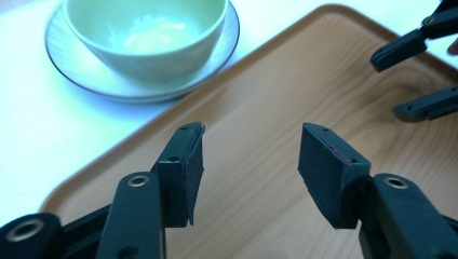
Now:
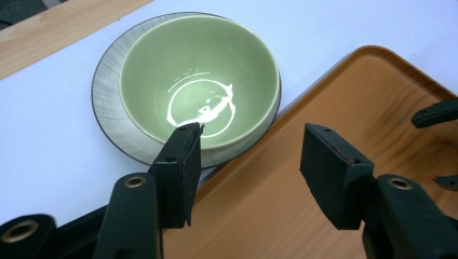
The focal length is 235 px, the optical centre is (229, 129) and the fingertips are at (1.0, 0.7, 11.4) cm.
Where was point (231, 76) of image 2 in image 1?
[188, 19]
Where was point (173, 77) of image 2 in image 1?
[130, 18]
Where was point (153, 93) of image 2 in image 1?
[109, 31]
